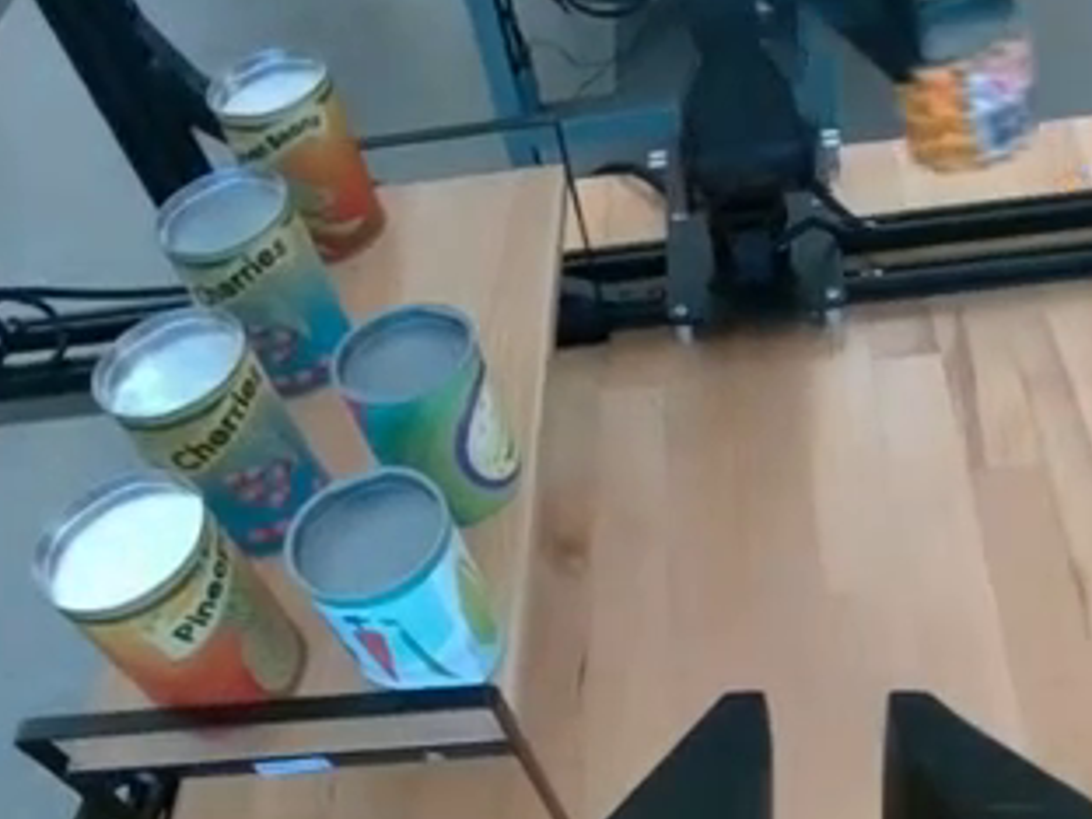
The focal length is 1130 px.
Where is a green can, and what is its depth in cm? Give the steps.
Position in the image: (411, 362)
Edges: (386, 317), (486, 517)
Span in pixels = sqrt((486 - 386)**2 + (517 - 317)**2) = 224 px
True span ~ 10.0 cm
Depth = focal length * true span / span in pixels = 1130 * 10.0 / 224 = 50.4 cm
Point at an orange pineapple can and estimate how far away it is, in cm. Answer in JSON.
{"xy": [278, 113], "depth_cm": 60.2}
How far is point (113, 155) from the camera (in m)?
2.733
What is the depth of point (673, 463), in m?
0.748
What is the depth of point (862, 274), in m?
0.816
